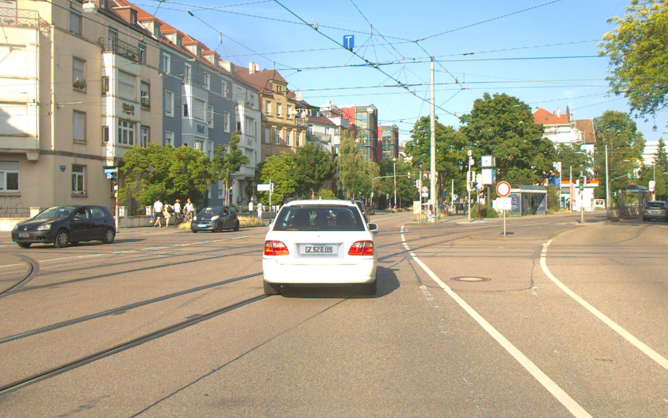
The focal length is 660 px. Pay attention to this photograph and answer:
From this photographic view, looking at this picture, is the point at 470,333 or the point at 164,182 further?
the point at 164,182

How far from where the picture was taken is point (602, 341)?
7.21 meters

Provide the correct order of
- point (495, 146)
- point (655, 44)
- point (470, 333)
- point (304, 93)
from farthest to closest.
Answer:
point (495, 146), point (655, 44), point (304, 93), point (470, 333)

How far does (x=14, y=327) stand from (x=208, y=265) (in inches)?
303

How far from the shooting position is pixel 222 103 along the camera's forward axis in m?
67.7

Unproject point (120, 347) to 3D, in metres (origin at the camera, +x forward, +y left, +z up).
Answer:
(7.00, 2.24, -1.38)

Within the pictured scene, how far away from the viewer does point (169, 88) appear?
185 feet

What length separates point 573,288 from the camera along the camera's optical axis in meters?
11.4

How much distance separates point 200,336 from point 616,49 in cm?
3014

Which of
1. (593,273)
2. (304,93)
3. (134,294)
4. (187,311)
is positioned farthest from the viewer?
(304,93)

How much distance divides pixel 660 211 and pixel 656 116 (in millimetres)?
7736

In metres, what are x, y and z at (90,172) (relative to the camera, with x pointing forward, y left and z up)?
(45.01, 16.53, 2.36)

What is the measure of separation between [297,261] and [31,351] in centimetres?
356

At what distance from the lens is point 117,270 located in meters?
14.9

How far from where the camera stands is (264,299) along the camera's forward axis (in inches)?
392

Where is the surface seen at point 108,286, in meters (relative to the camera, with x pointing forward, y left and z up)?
(11.89, 4.03, -1.32)

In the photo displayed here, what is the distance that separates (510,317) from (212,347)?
394cm

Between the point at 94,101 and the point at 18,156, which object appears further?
the point at 94,101

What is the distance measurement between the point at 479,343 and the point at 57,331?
4815 mm

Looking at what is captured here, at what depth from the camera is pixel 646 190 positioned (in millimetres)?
68466

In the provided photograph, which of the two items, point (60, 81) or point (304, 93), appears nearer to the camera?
point (304, 93)

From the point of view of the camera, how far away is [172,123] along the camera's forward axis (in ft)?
187

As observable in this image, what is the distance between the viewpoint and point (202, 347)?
6.78 m
